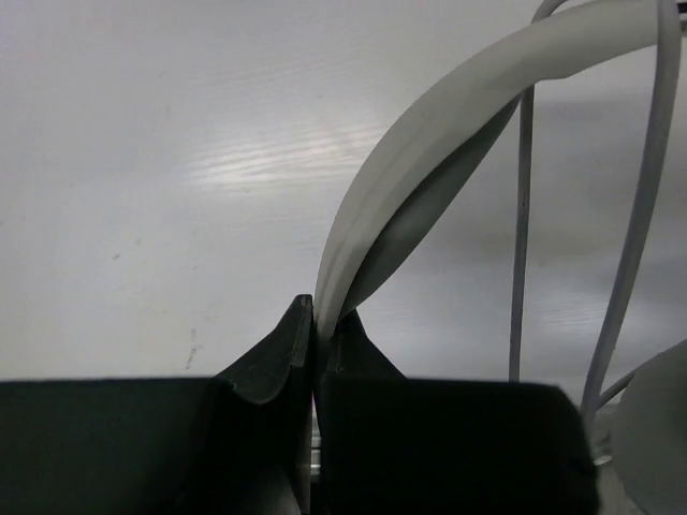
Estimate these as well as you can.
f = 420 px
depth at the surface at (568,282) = 30.9 cm
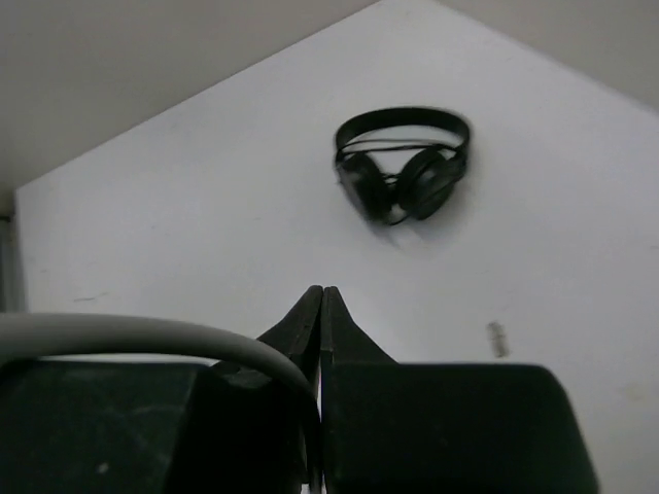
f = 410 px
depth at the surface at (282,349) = 8.7 cm
